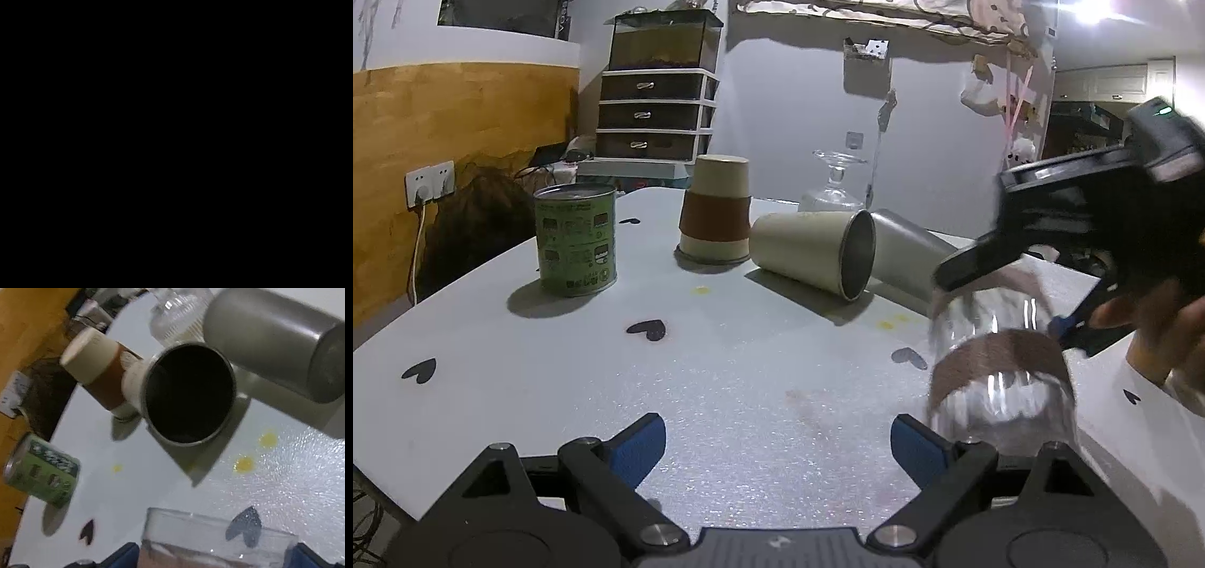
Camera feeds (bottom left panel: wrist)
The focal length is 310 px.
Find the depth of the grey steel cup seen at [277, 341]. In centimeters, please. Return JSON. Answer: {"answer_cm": 18.1}
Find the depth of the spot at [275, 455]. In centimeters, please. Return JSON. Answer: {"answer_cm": 20.0}
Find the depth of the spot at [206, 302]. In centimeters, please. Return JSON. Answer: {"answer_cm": 24.6}
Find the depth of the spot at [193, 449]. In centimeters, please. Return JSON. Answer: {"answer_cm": 25.9}
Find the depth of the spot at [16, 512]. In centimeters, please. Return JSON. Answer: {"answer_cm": 97.1}
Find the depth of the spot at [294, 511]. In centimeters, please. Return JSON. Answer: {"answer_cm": 16.9}
